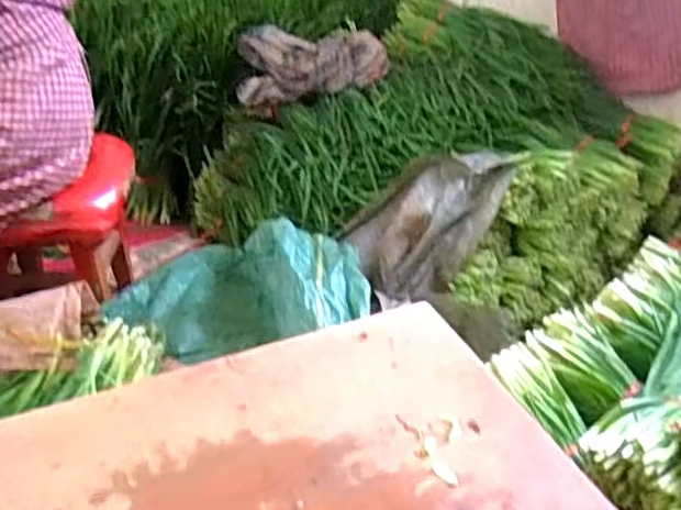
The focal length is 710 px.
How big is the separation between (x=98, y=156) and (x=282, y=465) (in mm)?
821

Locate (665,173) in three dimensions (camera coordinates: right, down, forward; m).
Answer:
(0.605, -0.152, 1.323)

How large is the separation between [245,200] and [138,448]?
2.843 ft

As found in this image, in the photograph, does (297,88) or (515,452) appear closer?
(515,452)

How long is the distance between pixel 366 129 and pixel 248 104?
290 mm

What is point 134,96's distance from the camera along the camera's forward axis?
1.43m

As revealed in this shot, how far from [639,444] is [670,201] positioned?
2.628 ft

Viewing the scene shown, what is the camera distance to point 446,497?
0.49 m

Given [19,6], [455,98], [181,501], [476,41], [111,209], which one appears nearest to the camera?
[181,501]

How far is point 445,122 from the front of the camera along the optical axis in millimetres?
1273

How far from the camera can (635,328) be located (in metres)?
0.93

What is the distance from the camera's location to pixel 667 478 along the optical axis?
26.72 inches

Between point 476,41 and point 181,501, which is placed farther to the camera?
point 476,41

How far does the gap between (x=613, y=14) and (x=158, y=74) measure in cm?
88.0

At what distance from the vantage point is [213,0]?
57.81 inches

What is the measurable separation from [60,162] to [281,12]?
0.65 metres

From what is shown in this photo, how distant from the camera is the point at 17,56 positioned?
3.163ft

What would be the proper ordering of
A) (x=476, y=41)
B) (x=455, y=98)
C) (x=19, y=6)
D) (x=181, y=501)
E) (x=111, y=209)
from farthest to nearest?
(x=476, y=41) → (x=455, y=98) → (x=111, y=209) → (x=19, y=6) → (x=181, y=501)

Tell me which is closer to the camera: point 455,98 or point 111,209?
point 111,209

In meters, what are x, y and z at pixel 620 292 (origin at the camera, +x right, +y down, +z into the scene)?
(0.383, 0.052, 0.972)

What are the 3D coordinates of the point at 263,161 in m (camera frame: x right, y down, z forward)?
(-0.150, -0.182, 1.374)

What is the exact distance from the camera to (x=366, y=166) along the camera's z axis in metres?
1.25

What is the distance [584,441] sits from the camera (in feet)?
2.42
